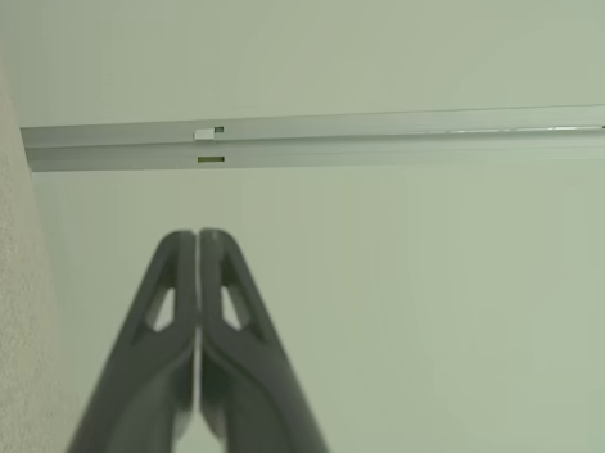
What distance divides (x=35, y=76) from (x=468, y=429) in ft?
2.563

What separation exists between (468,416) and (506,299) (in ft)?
0.712

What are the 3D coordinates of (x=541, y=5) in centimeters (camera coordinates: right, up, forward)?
(22.3, 21.0, 64.2)

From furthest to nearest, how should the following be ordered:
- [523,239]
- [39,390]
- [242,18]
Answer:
[523,239] > [242,18] > [39,390]

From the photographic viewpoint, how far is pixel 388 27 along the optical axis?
2.093 ft

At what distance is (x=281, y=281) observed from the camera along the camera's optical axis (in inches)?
32.07

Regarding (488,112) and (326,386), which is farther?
(326,386)

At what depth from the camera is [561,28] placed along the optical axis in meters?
0.656

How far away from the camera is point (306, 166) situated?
2.369 ft

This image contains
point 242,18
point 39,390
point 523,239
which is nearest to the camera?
point 39,390

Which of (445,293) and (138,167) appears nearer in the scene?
(138,167)

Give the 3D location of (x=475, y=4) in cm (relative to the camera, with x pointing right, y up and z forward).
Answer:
(16.2, 21.2, 63.5)

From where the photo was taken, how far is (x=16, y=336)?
1.169ft

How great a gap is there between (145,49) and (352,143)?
9.66 inches

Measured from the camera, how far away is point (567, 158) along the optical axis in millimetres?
744

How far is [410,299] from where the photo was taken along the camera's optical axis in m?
0.844

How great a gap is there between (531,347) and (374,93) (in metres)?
0.438

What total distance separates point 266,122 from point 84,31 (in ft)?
0.706

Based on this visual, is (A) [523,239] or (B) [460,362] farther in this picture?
(B) [460,362]

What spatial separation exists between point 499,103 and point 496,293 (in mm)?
264

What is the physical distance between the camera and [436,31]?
64.5 cm

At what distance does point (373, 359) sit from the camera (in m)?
0.898

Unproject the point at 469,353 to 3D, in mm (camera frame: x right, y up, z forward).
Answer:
(220, -172, 904)
